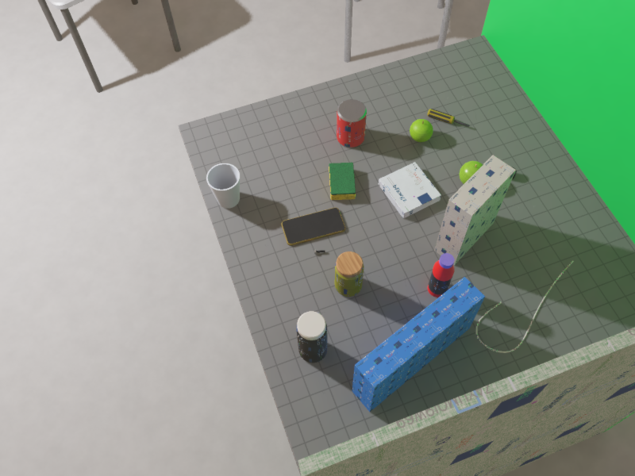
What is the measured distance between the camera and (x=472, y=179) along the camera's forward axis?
137.6 cm

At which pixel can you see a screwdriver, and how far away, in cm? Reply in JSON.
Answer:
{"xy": [443, 117], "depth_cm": 172.3}

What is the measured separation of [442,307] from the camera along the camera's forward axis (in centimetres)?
128.6

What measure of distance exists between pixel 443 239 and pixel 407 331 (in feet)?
0.989

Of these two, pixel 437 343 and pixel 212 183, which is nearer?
pixel 437 343

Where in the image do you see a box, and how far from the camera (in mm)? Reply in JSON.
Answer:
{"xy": [409, 190], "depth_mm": 1602}

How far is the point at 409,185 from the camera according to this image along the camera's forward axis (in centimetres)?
160.9

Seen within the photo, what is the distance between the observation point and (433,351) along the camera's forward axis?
1.347 metres

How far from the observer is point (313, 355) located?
1362 mm

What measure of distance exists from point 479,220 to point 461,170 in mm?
230

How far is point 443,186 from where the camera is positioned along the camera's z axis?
1.635 meters

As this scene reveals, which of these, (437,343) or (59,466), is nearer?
(437,343)

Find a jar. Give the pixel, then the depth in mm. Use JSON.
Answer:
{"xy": [312, 336], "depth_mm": 1284}

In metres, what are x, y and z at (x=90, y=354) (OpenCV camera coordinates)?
(-0.750, 0.383, 2.145)

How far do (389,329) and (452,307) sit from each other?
205mm

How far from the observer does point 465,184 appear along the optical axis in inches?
53.96

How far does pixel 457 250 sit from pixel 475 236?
6.4 centimetres

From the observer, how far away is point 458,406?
838mm

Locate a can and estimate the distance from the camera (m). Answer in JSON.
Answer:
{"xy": [351, 123], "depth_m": 1.612}

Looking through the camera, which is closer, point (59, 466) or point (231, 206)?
point (231, 206)

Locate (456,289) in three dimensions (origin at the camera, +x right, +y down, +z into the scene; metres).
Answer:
(0.279, 0.104, 1.304)
